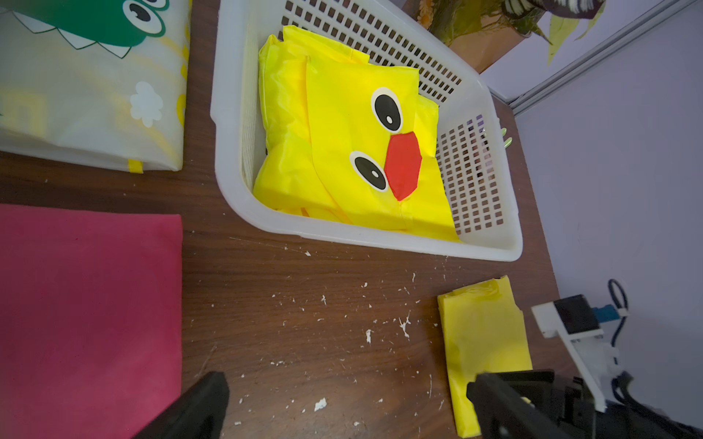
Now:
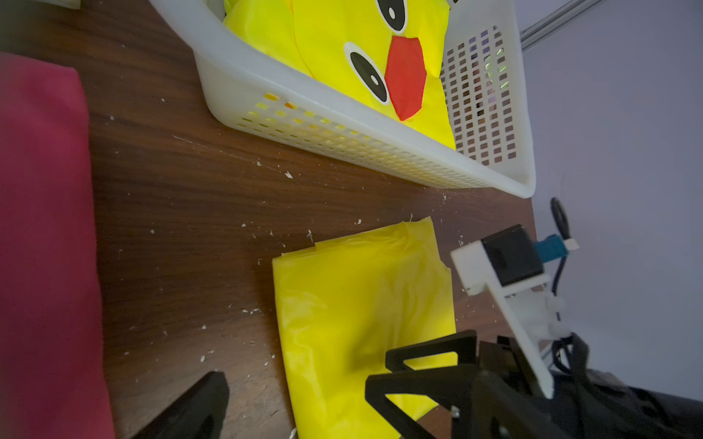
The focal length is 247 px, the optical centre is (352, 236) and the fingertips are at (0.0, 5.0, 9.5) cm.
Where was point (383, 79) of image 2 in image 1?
[383, 171]
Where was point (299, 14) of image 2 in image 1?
[316, 143]
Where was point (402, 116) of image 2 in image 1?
[400, 197]
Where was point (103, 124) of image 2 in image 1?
[188, 236]
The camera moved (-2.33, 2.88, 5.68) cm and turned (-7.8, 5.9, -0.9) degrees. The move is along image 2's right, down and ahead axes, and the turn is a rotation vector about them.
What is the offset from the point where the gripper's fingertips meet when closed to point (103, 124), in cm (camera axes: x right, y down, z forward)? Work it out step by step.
Same point in image 1: (188, 236)
Lens distortion: small, but non-square pixels can throw off triangulation
Depth ≈ 13.8 cm
Right of the camera ≈ -13.9 cm
Down from the camera ≈ -5.9 cm
Offset = (right, down, depth) - fingertips = (-13.9, -5.9, 13.8) - (0.0, 5.0, 9.5) = (-13.9, -10.9, 4.3) cm
Between the fingers? no
